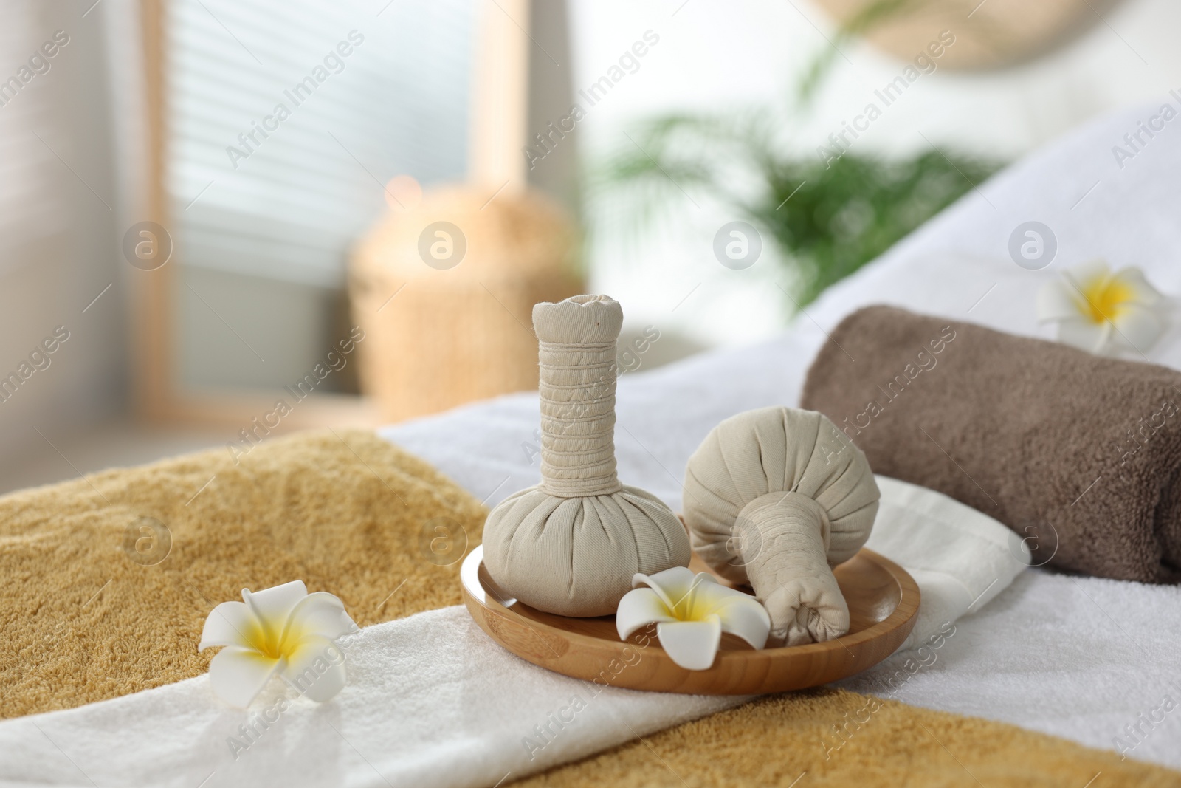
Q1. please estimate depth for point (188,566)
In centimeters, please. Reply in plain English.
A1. The camera is separated from point (188,566) by 88.4 cm.

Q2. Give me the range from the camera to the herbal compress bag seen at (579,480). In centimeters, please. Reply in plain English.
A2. Judging by eye, the herbal compress bag seen at (579,480) is 76.9 cm from the camera.

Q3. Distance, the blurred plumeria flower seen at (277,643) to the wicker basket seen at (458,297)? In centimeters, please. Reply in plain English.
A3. distance from the blurred plumeria flower seen at (277,643) to the wicker basket seen at (458,297) is roughly 140.7 cm

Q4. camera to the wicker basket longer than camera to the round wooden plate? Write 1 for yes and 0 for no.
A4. 1

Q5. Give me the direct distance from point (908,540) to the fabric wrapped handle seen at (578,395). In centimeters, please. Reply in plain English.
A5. The distance from point (908,540) to the fabric wrapped handle seen at (578,395) is 28.2 cm.

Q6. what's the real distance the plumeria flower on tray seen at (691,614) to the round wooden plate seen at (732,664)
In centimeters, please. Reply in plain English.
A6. The real-world distance between the plumeria flower on tray seen at (691,614) and the round wooden plate seen at (732,664) is approximately 3.5 cm.

